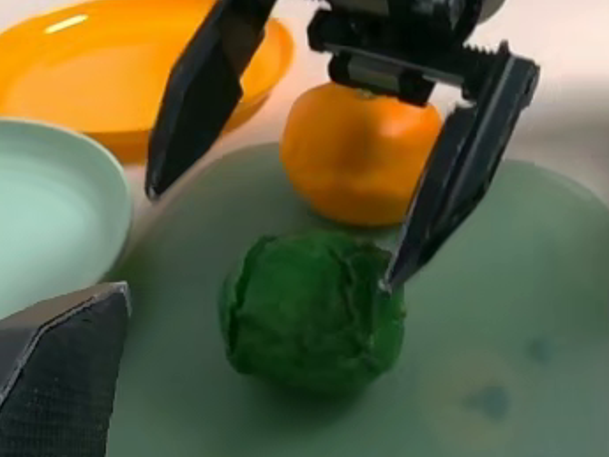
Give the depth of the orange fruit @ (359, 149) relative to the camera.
28.1 cm
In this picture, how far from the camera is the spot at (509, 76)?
19.3 cm
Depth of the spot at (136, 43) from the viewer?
47.7 cm
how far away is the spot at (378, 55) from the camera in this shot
23.0 cm
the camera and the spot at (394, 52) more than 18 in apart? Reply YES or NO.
NO
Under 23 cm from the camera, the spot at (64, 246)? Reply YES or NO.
NO
